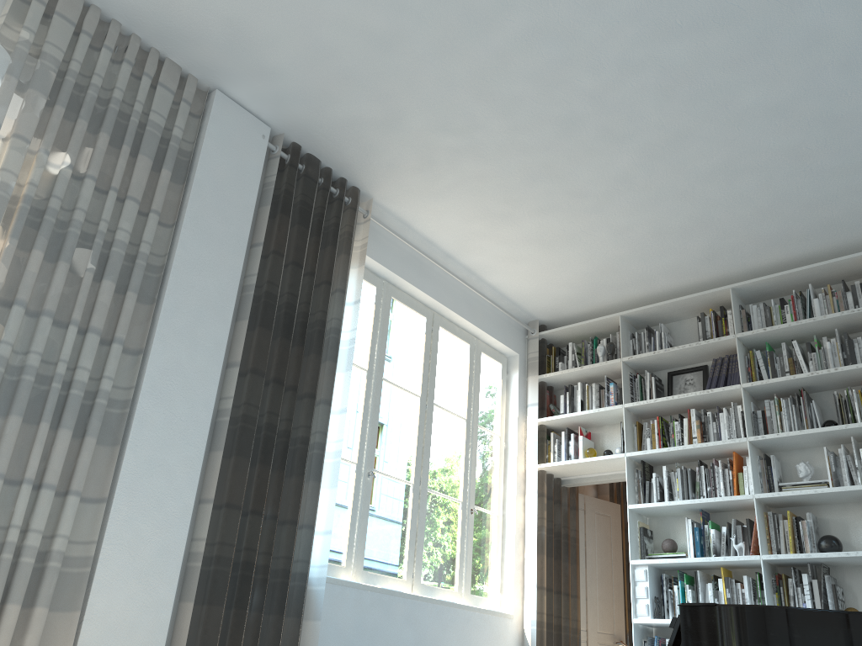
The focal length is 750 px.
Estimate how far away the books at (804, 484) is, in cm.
466.1
